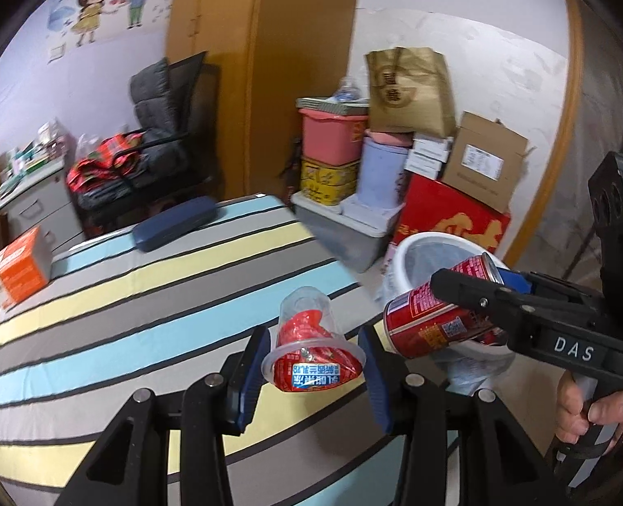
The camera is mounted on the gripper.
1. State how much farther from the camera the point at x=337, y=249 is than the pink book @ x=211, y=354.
This photo doesn't show any pink book.
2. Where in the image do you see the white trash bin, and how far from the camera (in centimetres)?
x=415, y=251, 38.4 cm
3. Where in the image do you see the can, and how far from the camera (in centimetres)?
x=431, y=317, 14.9 cm
